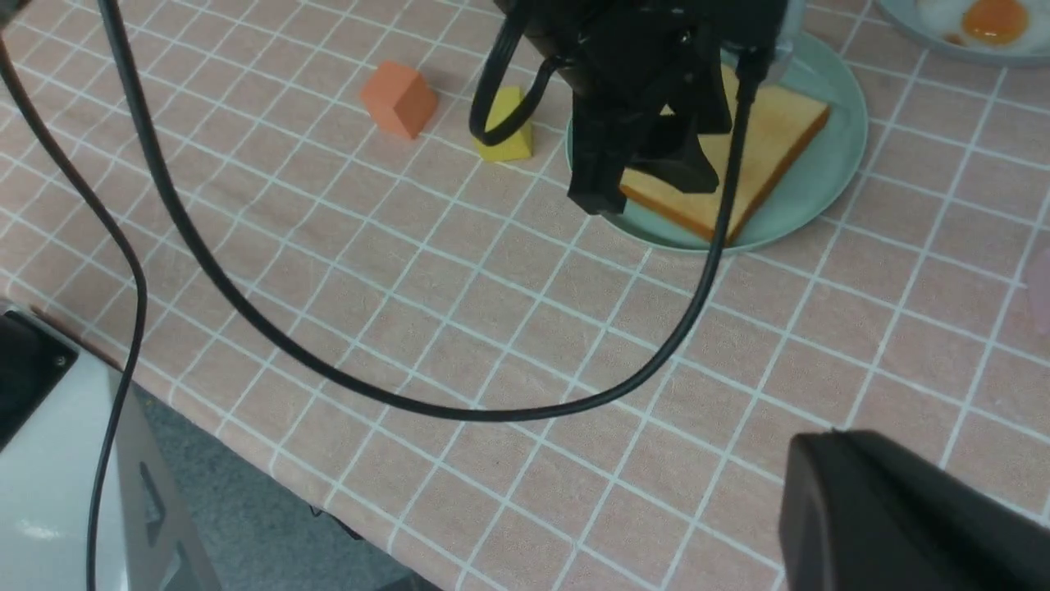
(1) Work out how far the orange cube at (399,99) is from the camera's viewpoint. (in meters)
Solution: Around 0.523 m.
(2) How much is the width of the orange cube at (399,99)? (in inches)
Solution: Around 2.0 in.
